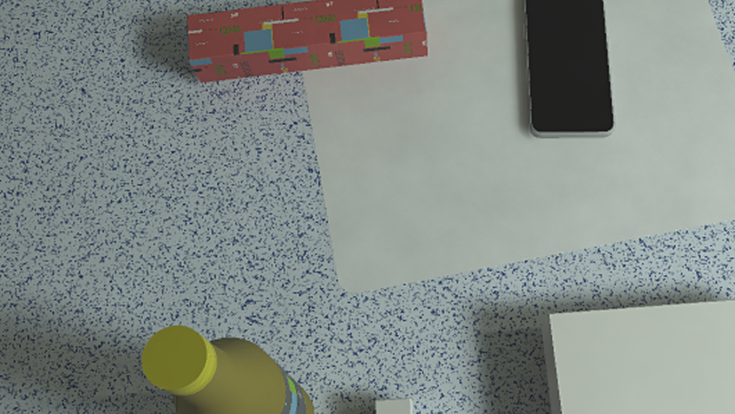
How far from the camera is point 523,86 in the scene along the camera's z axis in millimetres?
671

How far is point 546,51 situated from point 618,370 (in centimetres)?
27.8

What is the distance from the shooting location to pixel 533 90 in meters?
0.659

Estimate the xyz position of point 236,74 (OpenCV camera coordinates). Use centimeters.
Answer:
(-10.8, -11.0, 68.9)

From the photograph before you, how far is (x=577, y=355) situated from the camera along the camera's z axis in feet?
1.780

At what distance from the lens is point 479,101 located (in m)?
0.669

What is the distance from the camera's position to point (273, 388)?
17.81 inches

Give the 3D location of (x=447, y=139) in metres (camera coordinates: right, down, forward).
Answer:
(0.066, -0.055, 0.659)

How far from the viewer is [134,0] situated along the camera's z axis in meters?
0.734

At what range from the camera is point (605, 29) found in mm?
675

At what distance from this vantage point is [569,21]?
681 mm

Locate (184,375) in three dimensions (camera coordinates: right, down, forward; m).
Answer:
(-0.083, 0.077, 0.370)

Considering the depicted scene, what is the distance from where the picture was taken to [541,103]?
0.654 meters
